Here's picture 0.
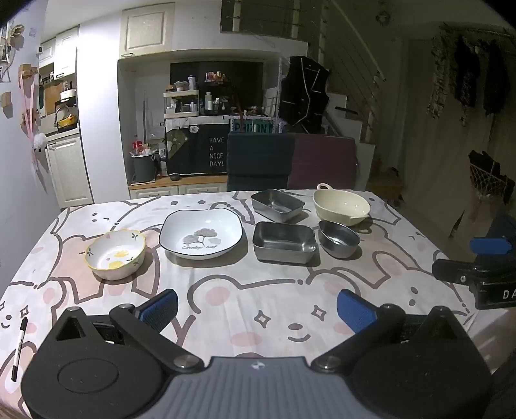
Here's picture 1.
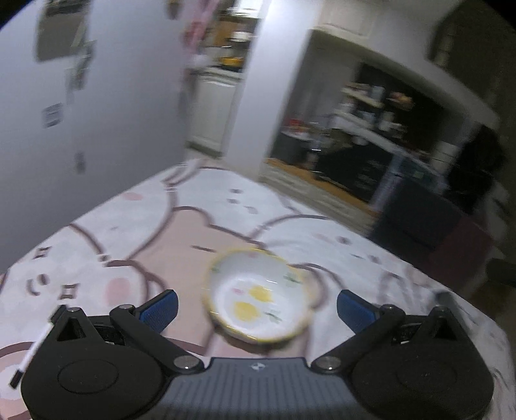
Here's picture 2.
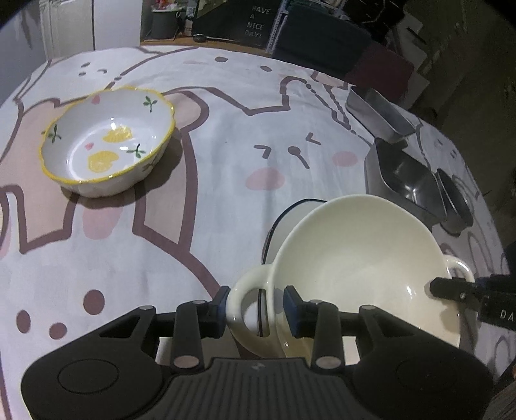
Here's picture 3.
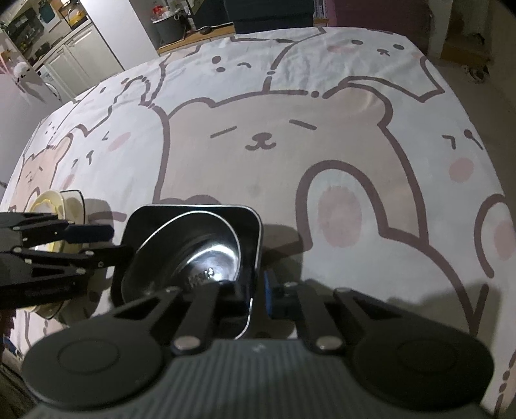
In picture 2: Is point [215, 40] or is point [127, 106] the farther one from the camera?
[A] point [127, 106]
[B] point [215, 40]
B
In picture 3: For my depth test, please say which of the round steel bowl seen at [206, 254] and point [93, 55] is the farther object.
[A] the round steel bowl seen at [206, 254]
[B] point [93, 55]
B
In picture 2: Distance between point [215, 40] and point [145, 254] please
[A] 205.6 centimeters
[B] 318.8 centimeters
A
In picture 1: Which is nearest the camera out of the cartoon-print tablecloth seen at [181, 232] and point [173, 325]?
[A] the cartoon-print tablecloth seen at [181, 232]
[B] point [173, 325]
B
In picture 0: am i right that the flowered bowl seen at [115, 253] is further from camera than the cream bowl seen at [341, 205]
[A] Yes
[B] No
B
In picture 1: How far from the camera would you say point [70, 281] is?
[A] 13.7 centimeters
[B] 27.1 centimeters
B
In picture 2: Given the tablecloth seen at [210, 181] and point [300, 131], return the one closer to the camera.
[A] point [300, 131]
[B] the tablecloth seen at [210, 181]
B
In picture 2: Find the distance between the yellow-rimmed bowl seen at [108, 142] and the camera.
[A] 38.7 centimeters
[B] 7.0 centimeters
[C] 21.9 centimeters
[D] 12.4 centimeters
C
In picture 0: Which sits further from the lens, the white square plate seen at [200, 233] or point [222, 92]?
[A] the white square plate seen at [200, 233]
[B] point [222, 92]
B
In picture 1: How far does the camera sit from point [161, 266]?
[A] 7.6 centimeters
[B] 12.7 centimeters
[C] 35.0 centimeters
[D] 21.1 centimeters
C
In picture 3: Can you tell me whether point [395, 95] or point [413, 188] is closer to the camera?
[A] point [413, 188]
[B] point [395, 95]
A
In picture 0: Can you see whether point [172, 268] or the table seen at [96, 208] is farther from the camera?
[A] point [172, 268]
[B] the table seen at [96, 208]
B
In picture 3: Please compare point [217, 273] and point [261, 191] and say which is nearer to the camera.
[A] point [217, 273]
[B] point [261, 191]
A
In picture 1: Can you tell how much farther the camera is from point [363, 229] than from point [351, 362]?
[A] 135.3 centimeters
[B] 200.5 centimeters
B
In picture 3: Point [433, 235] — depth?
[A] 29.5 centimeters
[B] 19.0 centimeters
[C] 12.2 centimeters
B
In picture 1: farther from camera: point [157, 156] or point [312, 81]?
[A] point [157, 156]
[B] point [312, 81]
B
